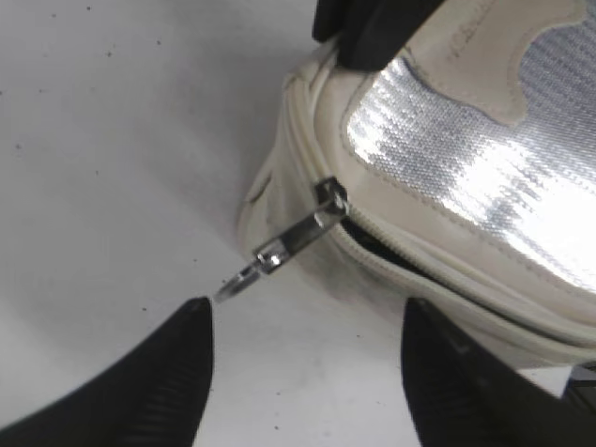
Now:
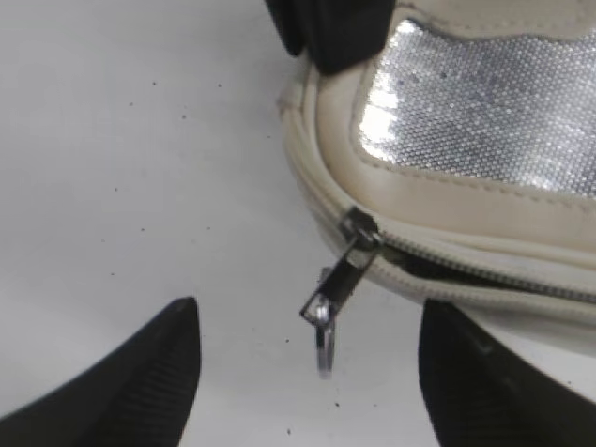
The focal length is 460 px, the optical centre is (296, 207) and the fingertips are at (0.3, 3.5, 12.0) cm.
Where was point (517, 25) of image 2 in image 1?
[471, 98]
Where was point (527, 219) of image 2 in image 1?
[444, 232]
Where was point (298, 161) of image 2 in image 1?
[297, 123]
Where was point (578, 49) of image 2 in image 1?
[504, 131]
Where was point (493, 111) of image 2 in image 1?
[440, 149]
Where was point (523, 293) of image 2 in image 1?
[430, 284]
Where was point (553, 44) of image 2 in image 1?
[489, 121]
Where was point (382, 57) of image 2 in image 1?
[377, 76]
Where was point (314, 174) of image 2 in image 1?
[309, 138]
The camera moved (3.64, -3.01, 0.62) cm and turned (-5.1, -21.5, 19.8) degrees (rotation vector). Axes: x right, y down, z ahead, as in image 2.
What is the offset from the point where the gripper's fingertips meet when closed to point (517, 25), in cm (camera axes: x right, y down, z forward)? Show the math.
Match in image 1: (471, 98)
Lens distortion: small
Without the rotation = (471, 98) rotated by (5.1, 21.5, -19.8) degrees = (646, -82)
Parallax in x = 646 - 517 = 129 px
Pixels from centre = 646 - 296 = 350 px
Depth = (focal length * move right - pixels from centre * move ahead) / parallax = (460 * 3.64 - 350 * 0.62) / 129 = (1674.4 - 217) / 129 = 1457.4 / 129 = 11.3 cm
Right of the camera = (x - centre x) * depth / focal length = (517 - 296) * 11.3 / 460 = 5.4 cm
Down from the camera = (y - centre y) * depth / focal length = (25 - 207) * 11.3 / 460 = -4.5 cm
From the fingertips = (right, down, depth) - fingertips = (5.4, -4.5, 11.3) - (0.3, 3.5, 12.0) = (5.1, -8.0, -0.7) cm
Would closing now pinch that exact spot? no
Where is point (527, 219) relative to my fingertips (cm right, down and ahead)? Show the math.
Match in image 1: (444, 232)
Lens distortion: small
Without the rotation = (444, 232) rotated by (5.1, 21.5, -19.8) degrees = (662, 94)
Parallax in x = 662 - 527 = 135 px
Pixels from centre = 662 - 296 = 366 px
Depth = (focal length * move right - pixels from centre * move ahead) / parallax = (460 * 3.64 - 366 * 0.62) / 135 = (1674.4 - 226.92) / 135 = 1447.48 / 135 = 10.7 cm
Right of the camera = (x - centre x) * depth / focal length = (527 - 296) * 10.7 / 460 = 5.4 cm
Down from the camera = (y - centre y) * depth / focal length = (219 - 207) * 10.7 / 460 = 0.3 cm
From the fingertips = (right, down, depth) - fingertips = (5.4, 0.3, 10.7) - (0.3, 3.5, 12.0) = (5.1, -3.2, -1.3) cm
Would closing now pinch that exact spot? no
